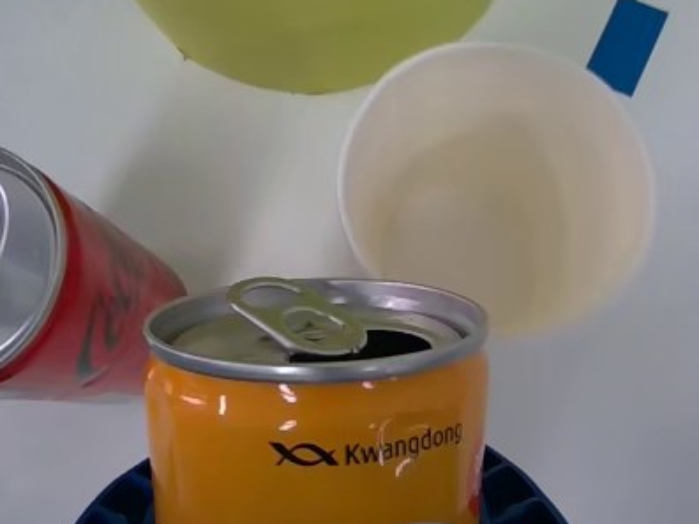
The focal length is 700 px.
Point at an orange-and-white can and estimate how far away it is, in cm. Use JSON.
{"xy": [316, 496], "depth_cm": 8.6}
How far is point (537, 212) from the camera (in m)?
0.23
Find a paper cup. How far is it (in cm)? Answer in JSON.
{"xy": [532, 191], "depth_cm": 22.0}
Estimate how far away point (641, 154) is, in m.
0.15
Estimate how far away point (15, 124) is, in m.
0.26
